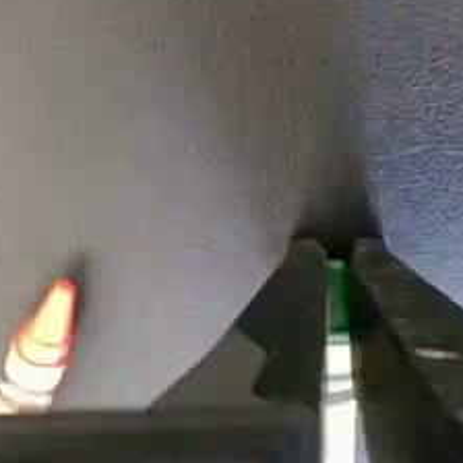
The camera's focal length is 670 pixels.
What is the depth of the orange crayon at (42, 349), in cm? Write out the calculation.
Real size ~ 1.1 cm
Edge pixels: (11, 338), (71, 359)
Size in pixels = sqrt((71 - 11)**2 + (359 - 338)**2) = 64 px
Distance = focal length * real size / size in pixels = 670 * 1.1 / 64 = 11.5 cm
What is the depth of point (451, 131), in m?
0.094
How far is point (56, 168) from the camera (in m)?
0.100
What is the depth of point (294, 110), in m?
0.094
